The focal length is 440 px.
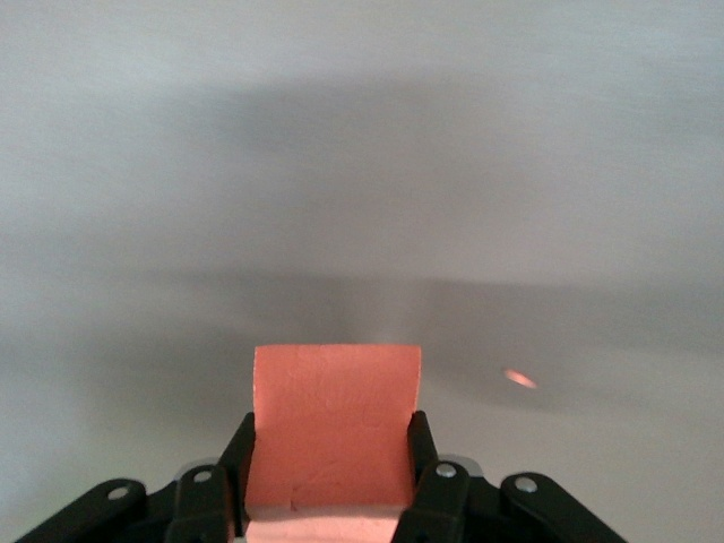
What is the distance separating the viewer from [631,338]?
0.235 metres

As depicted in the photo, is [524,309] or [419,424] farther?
[524,309]

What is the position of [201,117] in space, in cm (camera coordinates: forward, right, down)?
(24.7, -9.2, -8.9)

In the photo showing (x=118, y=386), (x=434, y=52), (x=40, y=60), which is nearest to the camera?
(x=434, y=52)

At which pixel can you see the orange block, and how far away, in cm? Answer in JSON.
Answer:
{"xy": [334, 436], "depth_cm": 13.8}

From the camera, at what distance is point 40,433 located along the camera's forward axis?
39.7 cm

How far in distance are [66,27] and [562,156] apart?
0.280 m

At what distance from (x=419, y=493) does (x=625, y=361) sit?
18.7 cm

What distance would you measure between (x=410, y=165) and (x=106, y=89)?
7.27 inches

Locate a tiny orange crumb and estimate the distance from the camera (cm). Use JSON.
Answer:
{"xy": [520, 378], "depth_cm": 26.0}

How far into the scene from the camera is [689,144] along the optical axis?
194 millimetres

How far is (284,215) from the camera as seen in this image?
258mm

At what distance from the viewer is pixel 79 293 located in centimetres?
31.9

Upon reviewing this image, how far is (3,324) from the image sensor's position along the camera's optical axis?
13.86 inches

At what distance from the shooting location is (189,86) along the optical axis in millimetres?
242

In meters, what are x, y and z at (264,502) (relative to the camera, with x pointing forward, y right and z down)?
(0.123, -0.029, 0.065)

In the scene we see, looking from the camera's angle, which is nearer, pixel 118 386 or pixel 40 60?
pixel 40 60

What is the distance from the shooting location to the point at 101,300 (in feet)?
1.039
